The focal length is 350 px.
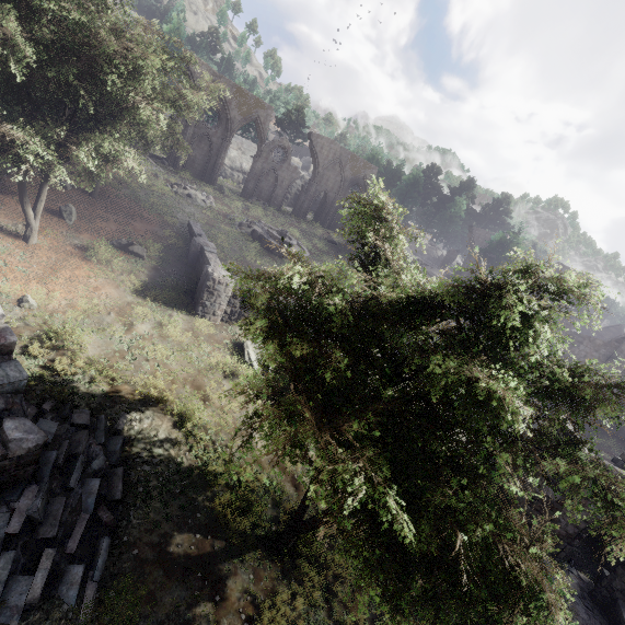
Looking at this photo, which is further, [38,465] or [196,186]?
[196,186]

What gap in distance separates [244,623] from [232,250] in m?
22.3

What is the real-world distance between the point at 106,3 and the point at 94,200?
373 inches

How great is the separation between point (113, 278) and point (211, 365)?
6.24 metres

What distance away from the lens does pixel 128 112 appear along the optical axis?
12502mm

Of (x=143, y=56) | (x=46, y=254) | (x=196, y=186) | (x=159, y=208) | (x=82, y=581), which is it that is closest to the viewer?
(x=82, y=581)

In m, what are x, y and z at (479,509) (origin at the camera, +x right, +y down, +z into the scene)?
(2.37, 2.81, 5.02)

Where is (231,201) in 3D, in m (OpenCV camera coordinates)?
(-8.22, -11.11, 35.17)

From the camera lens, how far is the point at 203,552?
863cm

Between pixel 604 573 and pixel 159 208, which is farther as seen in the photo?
pixel 159 208

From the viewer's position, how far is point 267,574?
9.15 meters

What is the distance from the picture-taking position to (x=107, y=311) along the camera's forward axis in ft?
46.7

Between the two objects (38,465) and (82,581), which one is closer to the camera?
(82,581)

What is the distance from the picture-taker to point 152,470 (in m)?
9.71

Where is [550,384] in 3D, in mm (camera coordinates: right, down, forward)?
(3995, 1221, 6046)

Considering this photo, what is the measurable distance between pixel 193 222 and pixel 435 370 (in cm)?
2369

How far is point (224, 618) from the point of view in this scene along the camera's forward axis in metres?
7.75

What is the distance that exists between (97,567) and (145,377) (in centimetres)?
611

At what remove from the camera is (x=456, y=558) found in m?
6.28

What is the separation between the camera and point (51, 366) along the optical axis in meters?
10.8

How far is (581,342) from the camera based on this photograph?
102ft

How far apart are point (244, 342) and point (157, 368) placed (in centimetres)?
481

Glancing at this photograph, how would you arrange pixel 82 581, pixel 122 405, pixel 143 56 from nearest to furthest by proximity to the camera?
pixel 82 581, pixel 122 405, pixel 143 56
